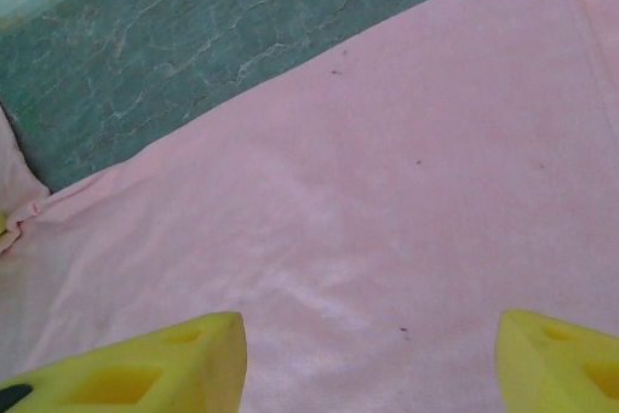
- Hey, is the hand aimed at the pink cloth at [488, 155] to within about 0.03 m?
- no
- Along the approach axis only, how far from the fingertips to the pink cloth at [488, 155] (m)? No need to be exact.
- 0.13 m
